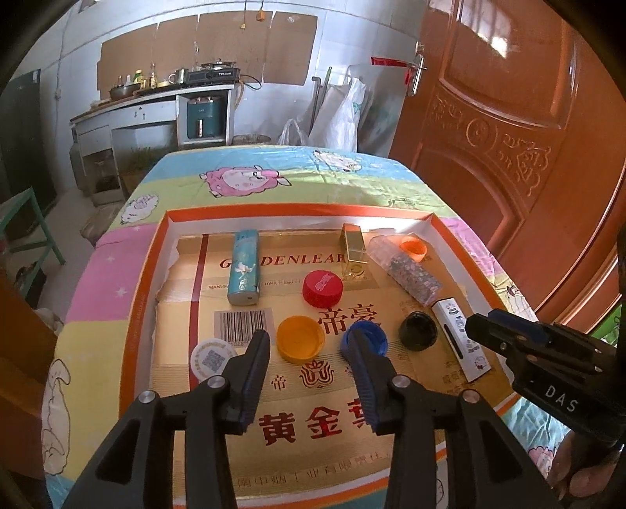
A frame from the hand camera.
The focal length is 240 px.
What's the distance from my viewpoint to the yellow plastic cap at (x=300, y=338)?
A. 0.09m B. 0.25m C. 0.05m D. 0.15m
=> D
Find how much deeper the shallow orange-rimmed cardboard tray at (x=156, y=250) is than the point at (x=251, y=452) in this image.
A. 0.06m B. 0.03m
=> A
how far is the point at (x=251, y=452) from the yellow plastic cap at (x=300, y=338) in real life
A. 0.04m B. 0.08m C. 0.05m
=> B
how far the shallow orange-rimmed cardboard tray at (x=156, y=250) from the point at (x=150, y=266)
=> 0.02m
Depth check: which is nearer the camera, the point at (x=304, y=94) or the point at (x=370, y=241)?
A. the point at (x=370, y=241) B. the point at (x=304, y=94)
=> A
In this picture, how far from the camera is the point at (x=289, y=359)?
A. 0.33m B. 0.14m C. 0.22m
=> B
